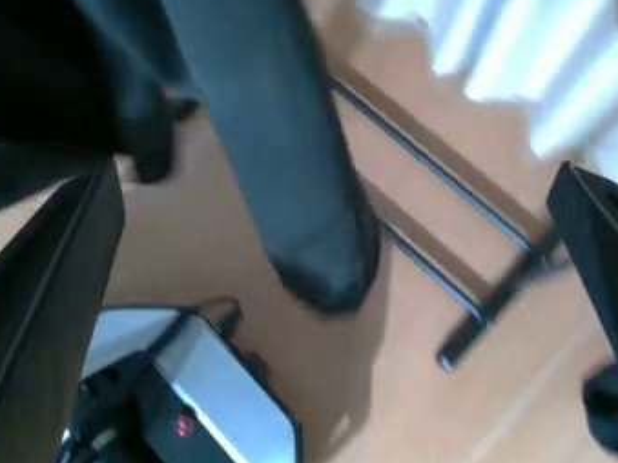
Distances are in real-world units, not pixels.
Input: I want to know how far the spot at (487, 400) is from the spot at (560, 330).
Output: about 191mm
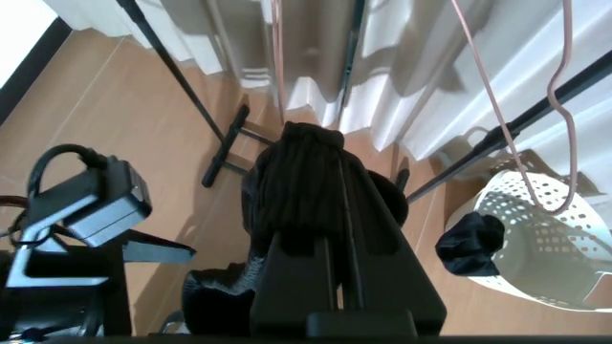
Input: I want to know how far the spot at (535, 170) is from the spot at (105, 42).
Output: about 1960mm
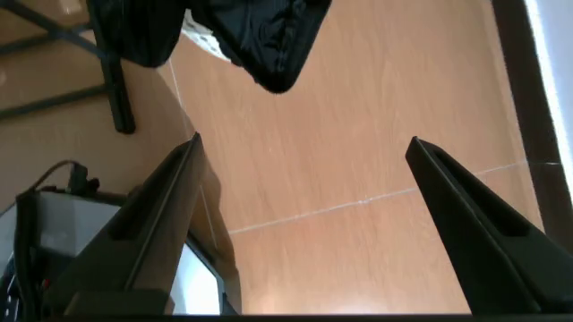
Input: I want to know how far the spot at (184, 88) is from the spot at (382, 156).
Output: about 517mm
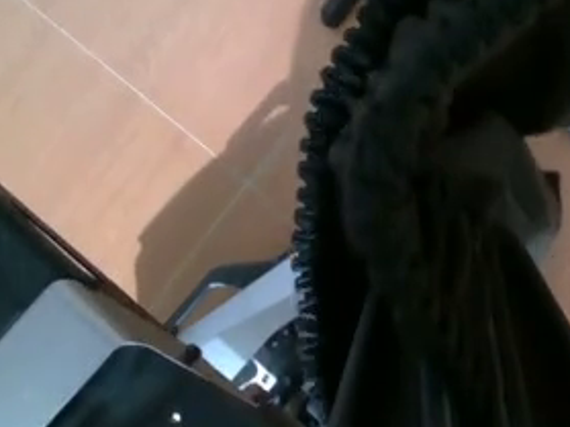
Input: I want to know how far the spot at (62, 76) is from the spot at (121, 62).
Output: about 122mm
